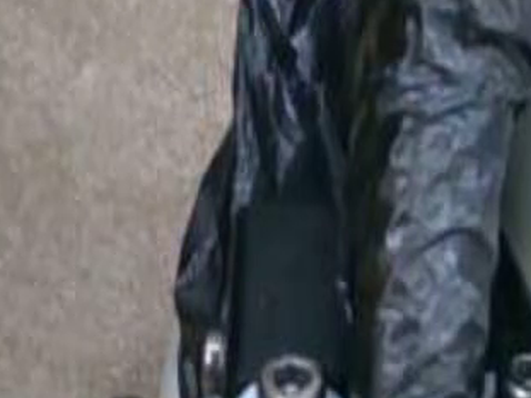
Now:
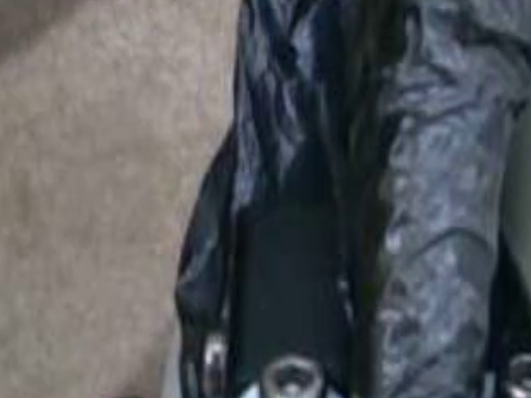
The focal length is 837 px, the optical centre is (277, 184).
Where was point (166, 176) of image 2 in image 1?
[8, 187]
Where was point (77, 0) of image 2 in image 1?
out of view
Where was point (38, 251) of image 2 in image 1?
out of view
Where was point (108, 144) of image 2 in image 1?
out of view
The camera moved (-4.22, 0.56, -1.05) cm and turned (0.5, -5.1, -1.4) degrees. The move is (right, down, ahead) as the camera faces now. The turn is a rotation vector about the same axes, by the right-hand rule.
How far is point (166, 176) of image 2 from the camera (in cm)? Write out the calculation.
In image 1: (8, 187)
Lens distortion: small
With the camera's turn undone = (8, 187) rotated by (-0.5, 5.1, 1.4) degrees = (88, 189)
Shift in x = 88 - 166 = -78 px
Pixels from centre = 88 - 277 = -189 px
Depth = (focal length × move right - pixels from centre × move ahead) / shift = (837 × (-4.22) - (-189) × (-1.05)) / (-78) = (-3532.14 - 198.45) / (-78) = -3730.59 / (-78) = 47.8 cm
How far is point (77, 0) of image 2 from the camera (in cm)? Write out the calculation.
In image 1: out of view, so can't triangulate
Depth ≈ 49.8 cm
